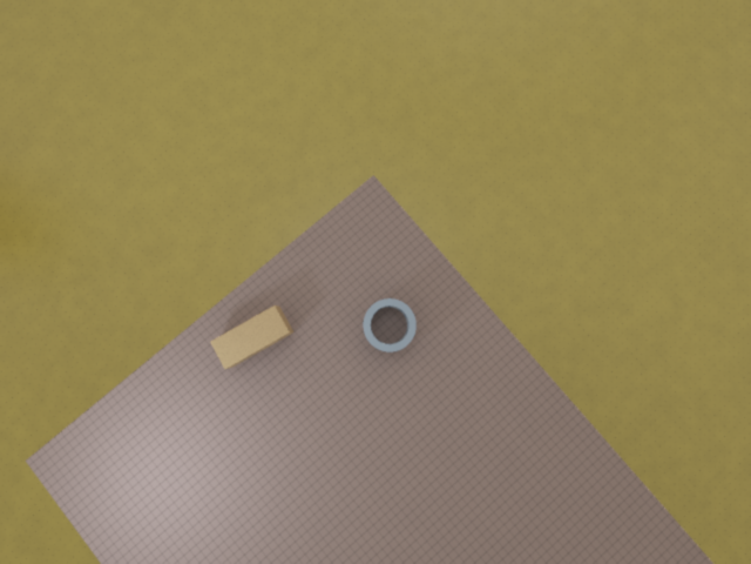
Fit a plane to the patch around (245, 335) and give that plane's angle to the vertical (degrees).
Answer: 90
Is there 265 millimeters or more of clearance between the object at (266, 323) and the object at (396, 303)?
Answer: No
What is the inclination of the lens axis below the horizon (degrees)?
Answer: 84
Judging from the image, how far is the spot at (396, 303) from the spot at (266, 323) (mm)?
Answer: 256
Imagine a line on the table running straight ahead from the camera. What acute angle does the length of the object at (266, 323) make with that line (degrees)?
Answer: 58
